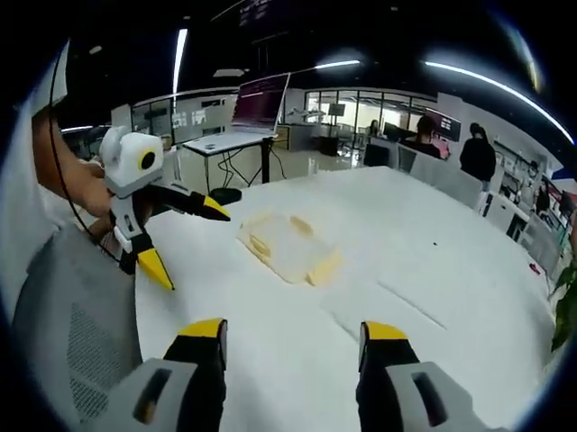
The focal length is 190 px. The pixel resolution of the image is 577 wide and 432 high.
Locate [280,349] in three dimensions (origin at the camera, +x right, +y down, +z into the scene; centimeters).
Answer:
(-1.1, 13.9, 18.9)

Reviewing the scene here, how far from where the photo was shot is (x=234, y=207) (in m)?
0.468

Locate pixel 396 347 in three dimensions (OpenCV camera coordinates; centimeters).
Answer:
(5.0, 5.6, 6.7)

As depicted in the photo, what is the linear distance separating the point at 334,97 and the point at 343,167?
9.274 ft

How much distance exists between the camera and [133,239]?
0.504 ft

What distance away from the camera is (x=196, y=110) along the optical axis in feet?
13.809

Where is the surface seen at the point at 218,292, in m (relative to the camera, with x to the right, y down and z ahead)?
(-0.105, 0.091, 0.254)

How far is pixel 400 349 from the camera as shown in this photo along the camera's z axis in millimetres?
64

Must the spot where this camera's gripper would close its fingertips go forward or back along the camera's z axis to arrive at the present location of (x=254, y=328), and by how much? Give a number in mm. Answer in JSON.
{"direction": "forward", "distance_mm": 84}

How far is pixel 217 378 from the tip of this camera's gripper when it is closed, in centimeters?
7.9

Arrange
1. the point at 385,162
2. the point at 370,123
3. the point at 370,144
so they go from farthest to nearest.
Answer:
1. the point at 370,123
2. the point at 370,144
3. the point at 385,162

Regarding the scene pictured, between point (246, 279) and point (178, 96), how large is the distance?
6178 millimetres

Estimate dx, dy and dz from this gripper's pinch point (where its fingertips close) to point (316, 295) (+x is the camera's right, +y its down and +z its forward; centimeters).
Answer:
(2.7, 3.8, 13.0)

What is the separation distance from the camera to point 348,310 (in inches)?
9.29

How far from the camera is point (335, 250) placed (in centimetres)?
34.2

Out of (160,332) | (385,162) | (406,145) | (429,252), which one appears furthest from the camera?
(385,162)

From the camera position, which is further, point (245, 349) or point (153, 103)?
point (153, 103)

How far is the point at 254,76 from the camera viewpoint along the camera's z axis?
4055mm

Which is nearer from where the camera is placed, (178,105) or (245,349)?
(245,349)

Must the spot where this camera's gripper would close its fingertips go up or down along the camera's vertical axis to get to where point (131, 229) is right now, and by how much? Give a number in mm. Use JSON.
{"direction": "up", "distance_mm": 56}

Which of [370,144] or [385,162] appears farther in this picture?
[370,144]

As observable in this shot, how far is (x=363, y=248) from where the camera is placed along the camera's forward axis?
13.66 inches

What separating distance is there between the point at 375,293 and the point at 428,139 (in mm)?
1803

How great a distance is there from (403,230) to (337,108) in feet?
15.404

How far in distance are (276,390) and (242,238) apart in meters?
0.271

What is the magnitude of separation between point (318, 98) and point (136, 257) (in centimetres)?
606.8

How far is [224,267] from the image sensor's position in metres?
0.295
